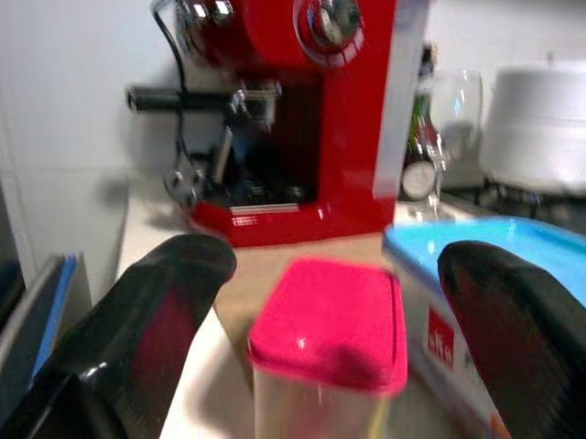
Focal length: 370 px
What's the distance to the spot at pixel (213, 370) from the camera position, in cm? 21.5
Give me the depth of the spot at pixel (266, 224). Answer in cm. 38.6
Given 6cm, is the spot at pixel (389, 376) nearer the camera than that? No.
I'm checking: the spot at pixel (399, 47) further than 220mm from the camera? Yes.
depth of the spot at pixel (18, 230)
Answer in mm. 501
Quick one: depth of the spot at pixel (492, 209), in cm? 54.4
